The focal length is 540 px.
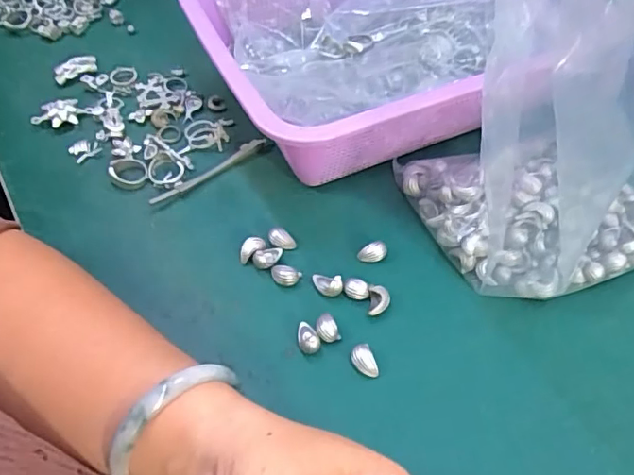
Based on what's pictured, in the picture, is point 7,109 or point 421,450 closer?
point 421,450

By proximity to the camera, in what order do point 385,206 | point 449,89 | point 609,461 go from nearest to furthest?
1. point 609,461
2. point 449,89
3. point 385,206

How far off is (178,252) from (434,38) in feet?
0.87

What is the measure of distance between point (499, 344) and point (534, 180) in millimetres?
115

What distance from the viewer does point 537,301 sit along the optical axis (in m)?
0.34

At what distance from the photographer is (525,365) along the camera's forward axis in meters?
0.32

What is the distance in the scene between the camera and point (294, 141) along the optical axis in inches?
12.51

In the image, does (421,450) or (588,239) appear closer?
(421,450)

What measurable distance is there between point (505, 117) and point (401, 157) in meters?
0.09

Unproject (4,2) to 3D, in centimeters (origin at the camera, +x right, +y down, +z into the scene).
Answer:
(-30.0, -22.6, 52.8)

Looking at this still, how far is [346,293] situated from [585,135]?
0.619ft

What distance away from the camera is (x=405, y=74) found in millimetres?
408

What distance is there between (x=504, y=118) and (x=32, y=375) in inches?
11.94

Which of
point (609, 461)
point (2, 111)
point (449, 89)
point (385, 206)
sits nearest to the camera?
point (609, 461)

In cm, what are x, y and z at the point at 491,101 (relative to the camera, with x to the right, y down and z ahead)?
(11.0, -8.6, 33.5)

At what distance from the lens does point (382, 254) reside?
0.36 meters

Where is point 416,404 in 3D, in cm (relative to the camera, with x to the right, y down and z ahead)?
(5.7, 9.5, 30.4)

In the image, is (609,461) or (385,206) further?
(385,206)

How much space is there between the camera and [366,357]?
12.37 inches

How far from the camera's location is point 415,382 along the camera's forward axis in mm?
312

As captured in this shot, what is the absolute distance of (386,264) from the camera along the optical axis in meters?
0.36

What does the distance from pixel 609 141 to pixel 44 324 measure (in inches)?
13.71

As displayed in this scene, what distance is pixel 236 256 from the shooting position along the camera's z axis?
1.195 ft
